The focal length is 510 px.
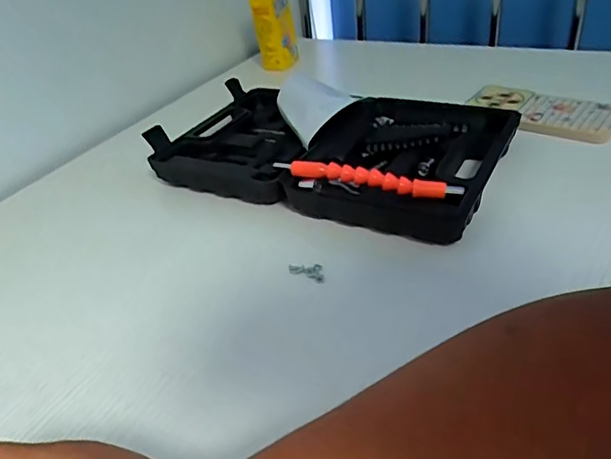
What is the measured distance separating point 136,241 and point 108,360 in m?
0.138

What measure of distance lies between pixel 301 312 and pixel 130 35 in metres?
0.951

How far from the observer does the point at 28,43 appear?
121.0 centimetres

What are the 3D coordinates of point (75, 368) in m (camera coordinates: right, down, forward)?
(-0.162, 0.098, 0.362)

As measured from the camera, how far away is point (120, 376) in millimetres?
353

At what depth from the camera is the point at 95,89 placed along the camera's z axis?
1273 mm

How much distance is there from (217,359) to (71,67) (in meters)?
1.116

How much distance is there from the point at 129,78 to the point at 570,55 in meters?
0.927

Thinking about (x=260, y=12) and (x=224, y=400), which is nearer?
(x=224, y=400)

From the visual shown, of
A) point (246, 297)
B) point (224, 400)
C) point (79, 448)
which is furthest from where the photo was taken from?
point (246, 297)

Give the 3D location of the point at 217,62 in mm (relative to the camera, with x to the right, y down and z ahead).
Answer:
(-179, -338, 1045)

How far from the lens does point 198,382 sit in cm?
34.4

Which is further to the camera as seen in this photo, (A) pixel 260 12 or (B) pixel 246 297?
(A) pixel 260 12

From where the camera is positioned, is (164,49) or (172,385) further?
(164,49)

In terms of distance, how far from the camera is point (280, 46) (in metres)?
0.809

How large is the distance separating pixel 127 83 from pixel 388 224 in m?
0.994

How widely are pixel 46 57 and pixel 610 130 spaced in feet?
3.953

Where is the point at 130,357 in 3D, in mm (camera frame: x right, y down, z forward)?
(-124, 91, 366)

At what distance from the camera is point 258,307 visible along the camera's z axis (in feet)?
1.297

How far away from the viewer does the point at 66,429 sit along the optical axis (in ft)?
1.070

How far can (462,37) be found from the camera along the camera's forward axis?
91.2 centimetres

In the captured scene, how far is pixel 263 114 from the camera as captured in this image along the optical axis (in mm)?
681

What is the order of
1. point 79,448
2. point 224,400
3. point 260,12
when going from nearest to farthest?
point 79,448
point 224,400
point 260,12
